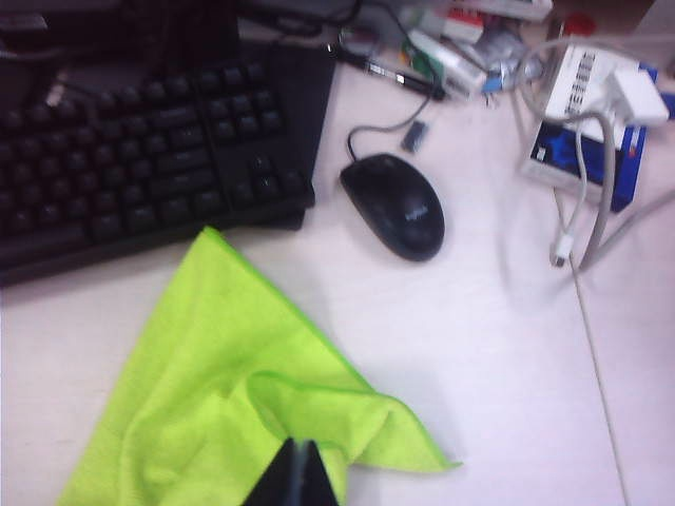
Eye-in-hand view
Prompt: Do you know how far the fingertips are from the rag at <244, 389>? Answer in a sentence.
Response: The separation between the fingertips and the rag at <244, 389> measures 223 mm.

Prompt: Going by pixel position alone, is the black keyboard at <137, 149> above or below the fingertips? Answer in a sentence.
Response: In the image, the black keyboard at <137, 149> is above the fingertips.

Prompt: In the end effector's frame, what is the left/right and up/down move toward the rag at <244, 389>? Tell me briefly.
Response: Move 57 mm left and 144 mm down.

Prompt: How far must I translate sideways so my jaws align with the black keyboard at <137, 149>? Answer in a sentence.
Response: Lining my fingers up with the black keyboard at <137, 149> takes a sideways move of 153 mm left.

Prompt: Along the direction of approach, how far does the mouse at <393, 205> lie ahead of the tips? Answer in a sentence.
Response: To be level with the mouse at <393, 205>, the gripper must still advance 291 mm.

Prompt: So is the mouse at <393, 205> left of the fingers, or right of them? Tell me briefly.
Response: The mouse at <393, 205> is positioned to the gripper's right.

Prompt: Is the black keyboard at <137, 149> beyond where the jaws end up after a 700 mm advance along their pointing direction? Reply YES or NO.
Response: NO

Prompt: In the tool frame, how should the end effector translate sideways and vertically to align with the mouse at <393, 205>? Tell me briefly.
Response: Go 45 mm right and 72 mm down.

